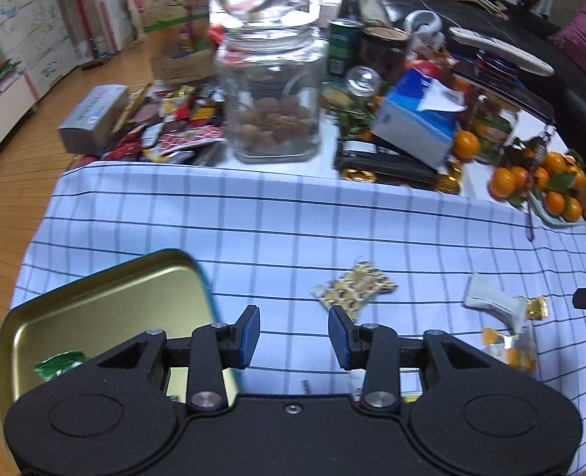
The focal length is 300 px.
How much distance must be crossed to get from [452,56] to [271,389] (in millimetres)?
800

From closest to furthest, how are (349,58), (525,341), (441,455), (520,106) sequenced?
(441,455), (525,341), (520,106), (349,58)

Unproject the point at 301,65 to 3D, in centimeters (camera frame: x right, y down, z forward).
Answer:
(0.8, -18.2, 27.4)

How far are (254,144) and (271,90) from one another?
87mm

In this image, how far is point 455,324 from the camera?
0.26 meters

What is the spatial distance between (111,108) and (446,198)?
1.636ft

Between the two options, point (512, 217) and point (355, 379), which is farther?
point (512, 217)

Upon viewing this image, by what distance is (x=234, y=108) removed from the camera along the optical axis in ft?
1.06

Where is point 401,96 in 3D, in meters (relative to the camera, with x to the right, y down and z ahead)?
(0.134, -0.175, 0.319)

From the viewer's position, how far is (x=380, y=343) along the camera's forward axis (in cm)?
8.6

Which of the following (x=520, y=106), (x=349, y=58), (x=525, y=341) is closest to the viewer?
(x=525, y=341)

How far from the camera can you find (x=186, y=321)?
0.27 meters

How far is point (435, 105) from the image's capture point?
314 mm

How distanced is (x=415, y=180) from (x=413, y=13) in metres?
0.50

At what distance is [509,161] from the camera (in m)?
0.36

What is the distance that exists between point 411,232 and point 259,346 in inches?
8.09

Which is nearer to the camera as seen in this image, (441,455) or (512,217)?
(441,455)

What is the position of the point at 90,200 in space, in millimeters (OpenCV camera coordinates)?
(-249, -47, 299)

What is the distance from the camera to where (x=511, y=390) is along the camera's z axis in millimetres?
51

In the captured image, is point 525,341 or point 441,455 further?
point 525,341

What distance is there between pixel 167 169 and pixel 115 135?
0.18 metres

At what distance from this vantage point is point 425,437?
0.04 m

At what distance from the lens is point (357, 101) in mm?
397
